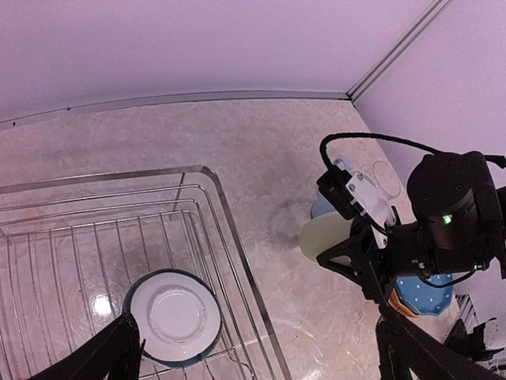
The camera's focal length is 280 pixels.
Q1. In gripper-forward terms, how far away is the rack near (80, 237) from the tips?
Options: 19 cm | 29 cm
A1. 19 cm

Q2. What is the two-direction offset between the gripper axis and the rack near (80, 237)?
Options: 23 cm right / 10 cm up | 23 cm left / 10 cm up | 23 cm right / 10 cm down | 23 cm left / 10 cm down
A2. 23 cm left / 10 cm down

